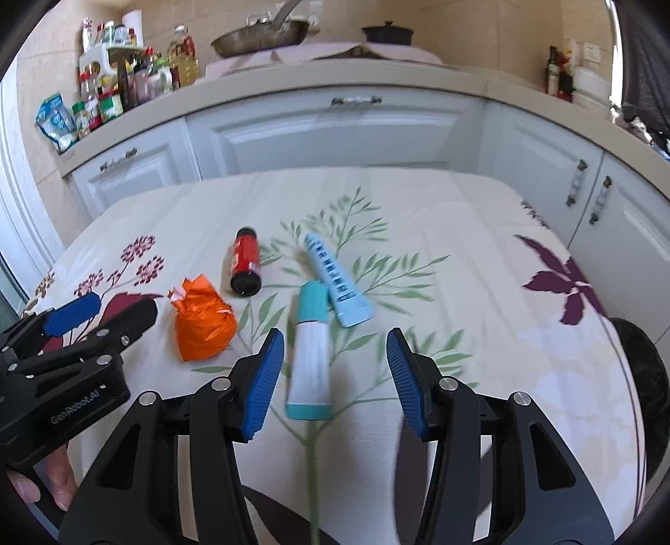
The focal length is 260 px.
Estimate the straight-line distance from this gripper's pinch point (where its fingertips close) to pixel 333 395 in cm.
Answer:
3.2

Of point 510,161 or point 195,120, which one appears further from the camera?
point 510,161

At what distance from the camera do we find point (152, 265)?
223 mm

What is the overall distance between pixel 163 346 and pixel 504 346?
238 millimetres

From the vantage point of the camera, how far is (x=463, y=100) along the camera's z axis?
1.760ft

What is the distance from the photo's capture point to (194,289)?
0.148 meters

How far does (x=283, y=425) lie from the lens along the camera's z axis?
0.118 m

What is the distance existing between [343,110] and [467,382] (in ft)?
1.931

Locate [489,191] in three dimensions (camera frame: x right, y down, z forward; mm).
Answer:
(213, -110, 302)

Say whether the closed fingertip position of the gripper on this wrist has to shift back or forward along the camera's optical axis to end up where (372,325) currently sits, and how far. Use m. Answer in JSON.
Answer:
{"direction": "forward", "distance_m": 0.034}

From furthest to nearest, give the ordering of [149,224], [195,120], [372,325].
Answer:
[195,120] > [149,224] > [372,325]

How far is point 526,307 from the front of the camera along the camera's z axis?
16.0cm

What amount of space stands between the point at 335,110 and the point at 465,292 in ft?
1.706

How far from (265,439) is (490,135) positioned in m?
0.843

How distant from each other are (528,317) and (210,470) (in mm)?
207

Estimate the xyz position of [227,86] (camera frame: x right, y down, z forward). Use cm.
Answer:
(-22.7, -38.3, 40.5)

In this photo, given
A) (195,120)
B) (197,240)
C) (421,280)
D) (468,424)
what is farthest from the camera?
(195,120)

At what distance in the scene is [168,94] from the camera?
0.368 metres

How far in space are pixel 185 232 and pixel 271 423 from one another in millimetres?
238

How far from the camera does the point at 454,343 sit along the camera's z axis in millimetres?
147

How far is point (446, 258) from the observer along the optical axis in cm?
20.7

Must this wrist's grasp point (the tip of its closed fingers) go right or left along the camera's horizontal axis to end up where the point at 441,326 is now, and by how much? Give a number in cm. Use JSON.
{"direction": "right", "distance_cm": 6.8}

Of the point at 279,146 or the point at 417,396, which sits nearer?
the point at 417,396

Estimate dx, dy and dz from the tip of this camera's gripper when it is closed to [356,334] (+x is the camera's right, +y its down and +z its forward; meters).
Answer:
(0.012, 0.004, 0.029)

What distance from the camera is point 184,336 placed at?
0.131 metres

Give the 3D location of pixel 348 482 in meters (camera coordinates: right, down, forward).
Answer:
(0.006, 0.102, 0.094)

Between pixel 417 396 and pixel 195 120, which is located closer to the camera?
pixel 417 396
